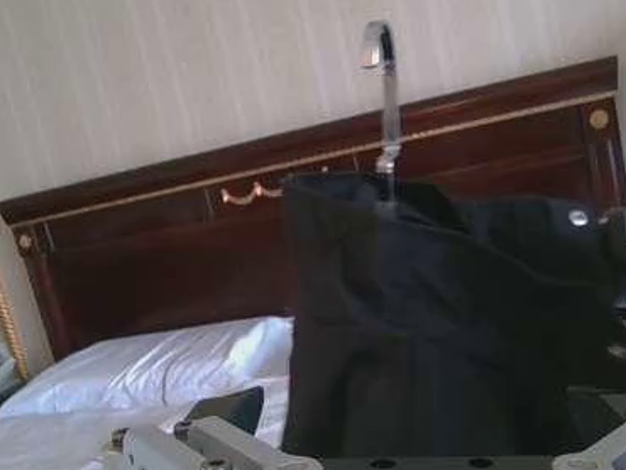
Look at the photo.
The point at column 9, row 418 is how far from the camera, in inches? approximately 68.2 in
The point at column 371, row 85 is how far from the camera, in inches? approximately 73.6 in
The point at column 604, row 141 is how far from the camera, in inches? approximately 63.9 in
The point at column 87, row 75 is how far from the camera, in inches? approximately 86.0 in
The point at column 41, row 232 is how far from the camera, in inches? approximately 90.2 in
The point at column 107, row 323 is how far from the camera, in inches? approximately 90.1 in
